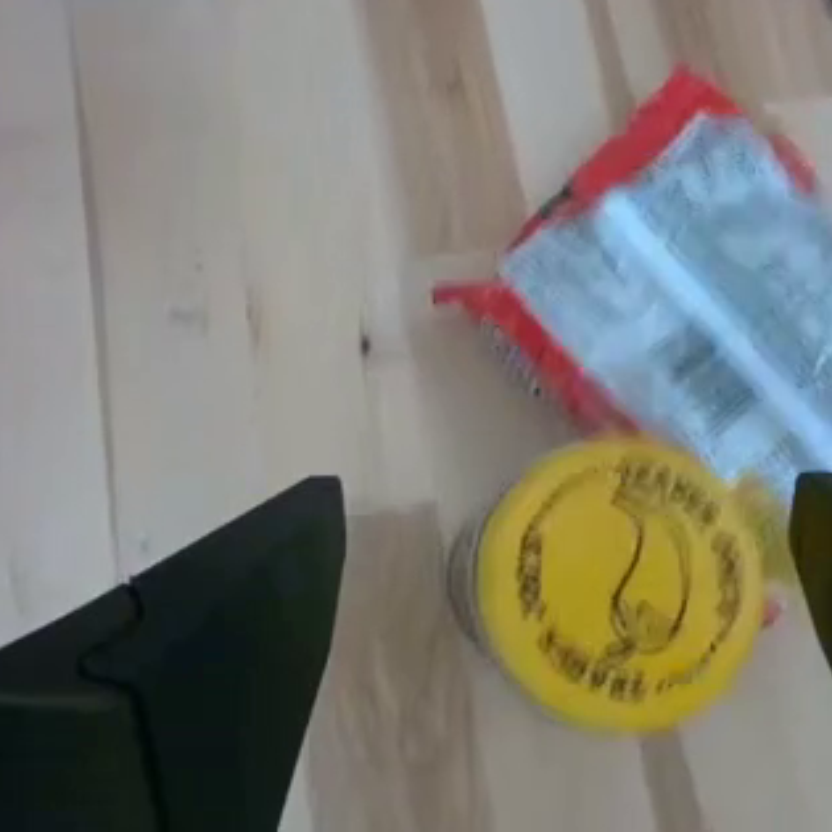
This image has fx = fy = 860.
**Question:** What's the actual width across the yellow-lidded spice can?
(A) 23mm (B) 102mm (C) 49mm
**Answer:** C

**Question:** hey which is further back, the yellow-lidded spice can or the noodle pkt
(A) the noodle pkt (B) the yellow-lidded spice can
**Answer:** A

